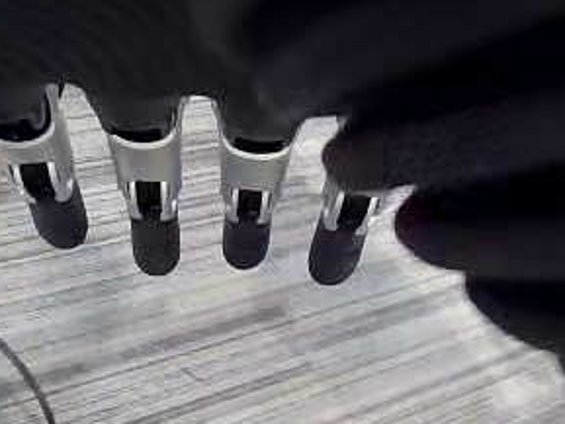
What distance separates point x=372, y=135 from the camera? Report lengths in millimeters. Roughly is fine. approx. 72 millimetres
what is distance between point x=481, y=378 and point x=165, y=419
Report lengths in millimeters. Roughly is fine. approx. 377 millimetres
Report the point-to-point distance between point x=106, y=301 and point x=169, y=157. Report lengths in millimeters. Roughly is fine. approx. 437 millimetres
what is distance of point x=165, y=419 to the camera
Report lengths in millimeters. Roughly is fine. approx. 544 millimetres
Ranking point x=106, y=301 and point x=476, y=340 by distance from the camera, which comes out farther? point x=476, y=340
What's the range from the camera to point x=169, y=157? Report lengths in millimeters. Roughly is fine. approx. 162 millimetres
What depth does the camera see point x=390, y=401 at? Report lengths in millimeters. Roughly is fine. approx. 631 millimetres
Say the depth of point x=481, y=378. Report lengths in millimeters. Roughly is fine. approx. 681 millimetres
